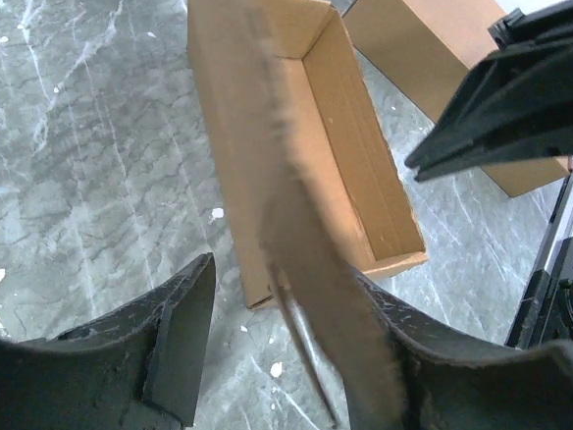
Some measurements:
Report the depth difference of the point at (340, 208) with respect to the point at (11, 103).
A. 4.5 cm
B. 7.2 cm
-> B. 7.2 cm
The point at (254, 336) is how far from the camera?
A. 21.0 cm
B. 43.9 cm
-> A. 21.0 cm
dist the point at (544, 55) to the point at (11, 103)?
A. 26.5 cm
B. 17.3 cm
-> A. 26.5 cm
